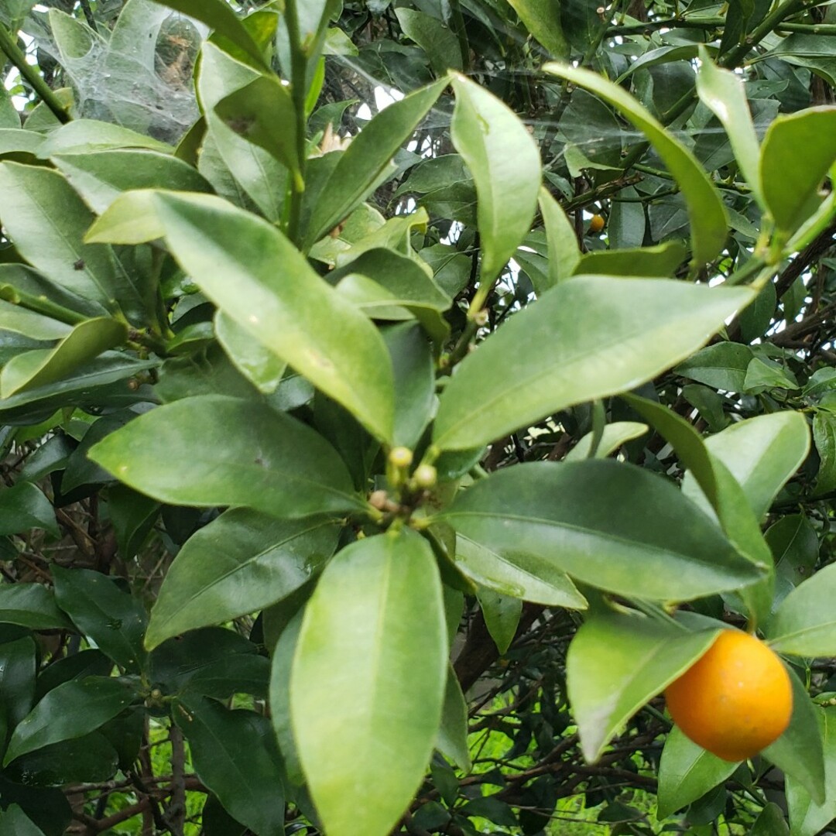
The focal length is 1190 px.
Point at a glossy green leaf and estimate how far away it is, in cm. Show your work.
Position in the image: (595, 536)
Endpoints: (455, 501), (761, 570)
Apparent span = √((761 - 455)² + (570 - 501)²) = 314 px
Physical span ≈ 7.2 cm
Distance from the camera = focal length × physical span / apparent span = 1190 × 7.2 / 314 = 27.3 cm
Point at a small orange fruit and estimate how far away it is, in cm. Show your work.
Position in the image: (733, 698)
Endpoints: (697, 741), (770, 649)
Apparent span = √((770 - 697)² + (741 - 649)²) = 117 px
Physical span ≈ 2.8 cm
Distance from the camera = focal length × physical span / apparent span = 1190 × 2.8 / 117 = 28.5 cm
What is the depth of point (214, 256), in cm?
26.0
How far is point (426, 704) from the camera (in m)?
0.247
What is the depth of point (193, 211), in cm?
26.2
